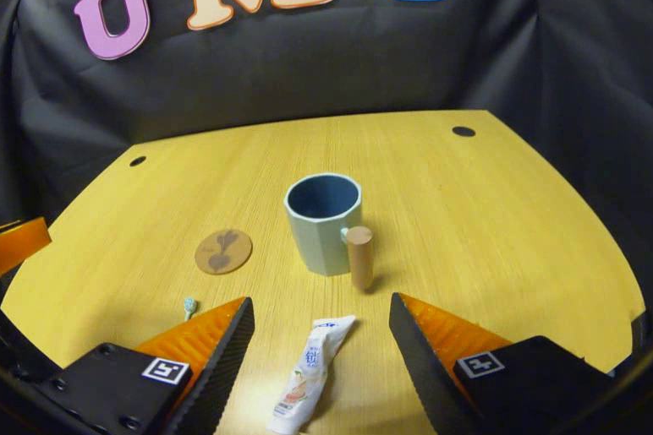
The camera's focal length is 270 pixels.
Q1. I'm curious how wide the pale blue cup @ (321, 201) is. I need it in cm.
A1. about 6.5 centimeters

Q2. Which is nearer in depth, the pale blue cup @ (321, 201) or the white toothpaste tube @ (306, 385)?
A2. the white toothpaste tube

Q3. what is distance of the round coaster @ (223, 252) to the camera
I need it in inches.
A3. about 13.0 inches

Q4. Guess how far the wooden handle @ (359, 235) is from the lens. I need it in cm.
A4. about 21.4 centimeters

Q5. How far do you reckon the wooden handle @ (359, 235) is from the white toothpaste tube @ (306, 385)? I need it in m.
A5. about 0.147 meters

